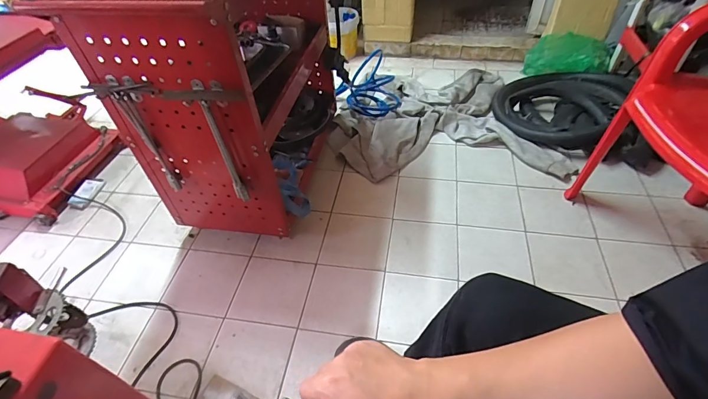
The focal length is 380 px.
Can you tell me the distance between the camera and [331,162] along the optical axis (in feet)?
4.797

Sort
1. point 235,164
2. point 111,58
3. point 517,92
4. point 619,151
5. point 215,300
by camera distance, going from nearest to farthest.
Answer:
point 111,58 < point 235,164 < point 215,300 < point 619,151 < point 517,92

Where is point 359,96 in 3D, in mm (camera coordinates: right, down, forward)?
(24, -444, 1638)

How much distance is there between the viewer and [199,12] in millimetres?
626

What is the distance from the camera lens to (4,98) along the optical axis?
1.876 m

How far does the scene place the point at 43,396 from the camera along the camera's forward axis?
1.341 ft

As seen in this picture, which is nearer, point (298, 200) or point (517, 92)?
point (298, 200)

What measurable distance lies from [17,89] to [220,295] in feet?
5.397

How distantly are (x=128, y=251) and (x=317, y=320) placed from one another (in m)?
0.684

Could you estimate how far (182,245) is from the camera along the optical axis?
3.957ft

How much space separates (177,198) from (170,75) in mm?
409

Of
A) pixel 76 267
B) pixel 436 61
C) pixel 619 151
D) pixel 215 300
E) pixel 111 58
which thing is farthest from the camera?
pixel 436 61

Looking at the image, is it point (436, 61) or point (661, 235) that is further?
point (436, 61)

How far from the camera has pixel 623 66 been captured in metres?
1.848

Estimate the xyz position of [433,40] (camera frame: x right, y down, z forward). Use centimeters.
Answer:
(43.6, -86.7, 207.4)

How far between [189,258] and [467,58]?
66.48 inches

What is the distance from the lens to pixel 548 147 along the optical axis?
4.693 ft

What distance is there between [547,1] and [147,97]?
186.6cm

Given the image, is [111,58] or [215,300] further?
[215,300]

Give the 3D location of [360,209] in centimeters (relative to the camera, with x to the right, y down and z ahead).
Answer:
(2.3, 3.3, 127.5)

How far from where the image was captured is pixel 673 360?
0.291 meters

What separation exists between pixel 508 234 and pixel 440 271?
0.269 meters

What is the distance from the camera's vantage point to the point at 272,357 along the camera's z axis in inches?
37.10
